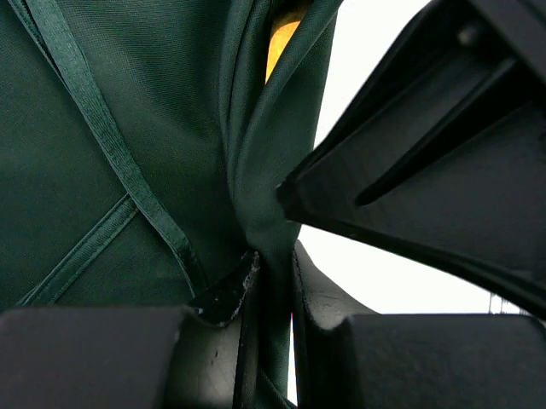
measured depth of the spot at (246,393) (centimetres):
8
range to the napkin at pixel (128,102) (centimetres):
12
depth order the spot at (113,103) vs the spot at (421,190) - farther:
spot at (113,103)
estimated depth of the spot at (353,274) (centimetres):
19
depth to the spot at (47,236) (centimetres):
11
lens-to-spot at (297,257) distance (centimetres):
12
point-to-point distance the spot at (74,201)–the napkin at pixel (128,102) (centimetres):
4
